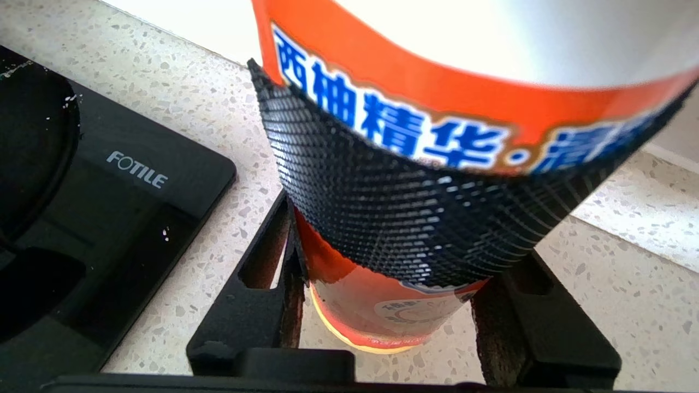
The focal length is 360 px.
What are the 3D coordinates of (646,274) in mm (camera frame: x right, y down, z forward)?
(139, 35, 167)

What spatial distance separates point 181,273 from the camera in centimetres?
15.0

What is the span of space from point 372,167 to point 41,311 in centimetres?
15.3

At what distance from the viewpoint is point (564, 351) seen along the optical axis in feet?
0.243

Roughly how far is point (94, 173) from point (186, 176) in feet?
0.135

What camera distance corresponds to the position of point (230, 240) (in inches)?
6.23

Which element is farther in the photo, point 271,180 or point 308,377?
point 271,180

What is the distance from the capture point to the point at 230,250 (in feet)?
0.513

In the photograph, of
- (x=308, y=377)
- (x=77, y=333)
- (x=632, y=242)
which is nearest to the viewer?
(x=308, y=377)

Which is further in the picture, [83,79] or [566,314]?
[83,79]

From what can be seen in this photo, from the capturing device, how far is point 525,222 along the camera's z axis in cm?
6.1

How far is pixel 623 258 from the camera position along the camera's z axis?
0.169 meters

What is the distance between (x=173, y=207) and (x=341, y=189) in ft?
0.405

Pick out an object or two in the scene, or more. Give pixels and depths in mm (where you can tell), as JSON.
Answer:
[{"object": "orange-labelled detergent bottle", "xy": [437, 97]}, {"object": "black hob", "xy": [82, 218], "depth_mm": 152}]

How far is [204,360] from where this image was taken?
0.243 feet

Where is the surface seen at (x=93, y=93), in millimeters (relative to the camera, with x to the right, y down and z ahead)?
(-133, -55, 182)

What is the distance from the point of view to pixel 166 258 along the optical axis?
14.9 centimetres

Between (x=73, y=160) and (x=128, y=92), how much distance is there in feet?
0.153
